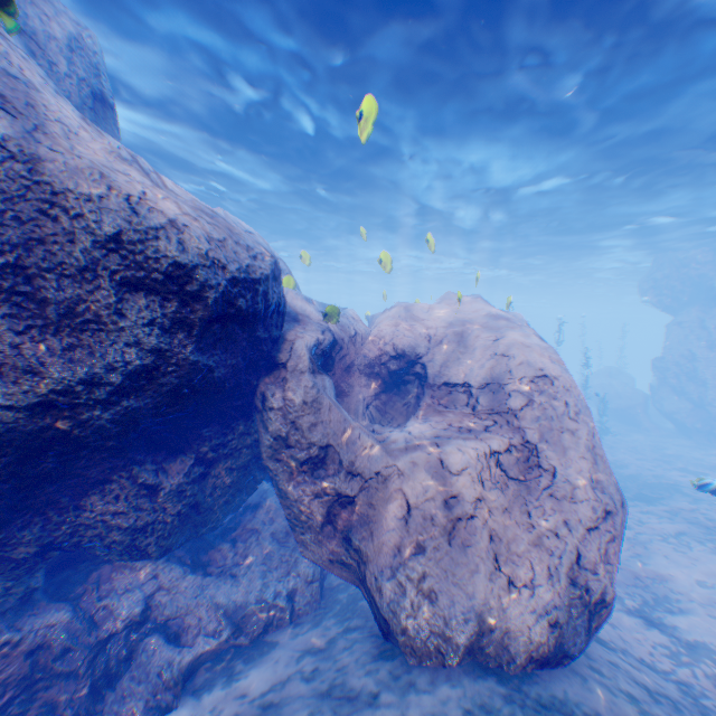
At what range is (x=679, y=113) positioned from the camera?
34.7ft

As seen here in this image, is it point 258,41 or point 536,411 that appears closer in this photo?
point 536,411

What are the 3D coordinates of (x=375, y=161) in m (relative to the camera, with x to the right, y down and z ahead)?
(0.71, -7.99, 14.56)

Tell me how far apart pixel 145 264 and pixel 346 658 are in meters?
5.58

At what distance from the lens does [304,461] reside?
5934mm

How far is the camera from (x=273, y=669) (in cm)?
515

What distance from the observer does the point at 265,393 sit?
5957 mm

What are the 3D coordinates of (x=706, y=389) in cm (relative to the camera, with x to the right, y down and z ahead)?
(2201, 201, 2261)

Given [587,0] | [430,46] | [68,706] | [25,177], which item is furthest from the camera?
[430,46]

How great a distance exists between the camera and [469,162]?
14.2 metres

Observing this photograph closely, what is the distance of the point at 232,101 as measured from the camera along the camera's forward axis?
11.1 meters

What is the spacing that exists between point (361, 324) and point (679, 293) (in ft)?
95.5

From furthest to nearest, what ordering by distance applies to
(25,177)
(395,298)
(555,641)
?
(395,298)
(555,641)
(25,177)

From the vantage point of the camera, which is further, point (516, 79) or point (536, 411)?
point (516, 79)

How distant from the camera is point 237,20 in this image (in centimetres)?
819

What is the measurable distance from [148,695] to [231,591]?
162cm

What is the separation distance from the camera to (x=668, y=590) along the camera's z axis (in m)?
8.60

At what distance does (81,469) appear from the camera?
4.46 m

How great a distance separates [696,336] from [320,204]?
25697 millimetres

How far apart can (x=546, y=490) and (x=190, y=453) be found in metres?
5.59

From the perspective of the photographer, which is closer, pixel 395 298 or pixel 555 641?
pixel 555 641

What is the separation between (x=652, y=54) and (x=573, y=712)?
12.9 meters

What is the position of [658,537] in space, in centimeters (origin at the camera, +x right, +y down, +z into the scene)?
(927, 554, 1105)
